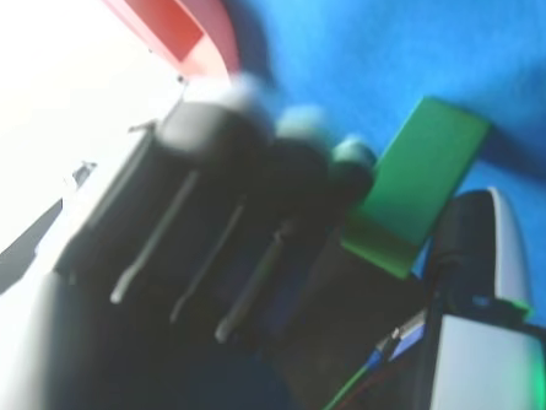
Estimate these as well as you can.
When the spot at x=228, y=9 and the spot at x=421, y=174 are compared by distance to the camera, the closer is the spot at x=421, y=174.
When the spot at x=201, y=1 and the spot at x=536, y=30 are compared by distance to the camera, the closer is the spot at x=536, y=30.
When the spot at x=454, y=30 and the spot at x=385, y=85 are compared by distance to the camera, the closer is the spot at x=454, y=30.
The distance from the spot at x=421, y=174 to the spot at x=366, y=235 is 29 mm.
The distance from the camera to the spot at x=366, y=235 comes out to 138 mm.
Measured in 3D, the distance from the spot at x=454, y=30 to the spot at x=385, y=85 is 51 mm.
Measured in 3D, the distance from the spot at x=228, y=9 to the spot at x=201, y=1 is 18 mm.
